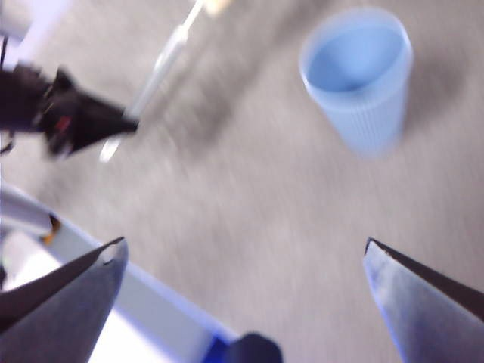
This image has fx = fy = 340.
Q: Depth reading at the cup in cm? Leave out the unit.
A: 31.7
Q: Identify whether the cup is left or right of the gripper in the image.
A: right
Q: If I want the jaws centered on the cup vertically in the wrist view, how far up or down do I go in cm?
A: up: 4.9
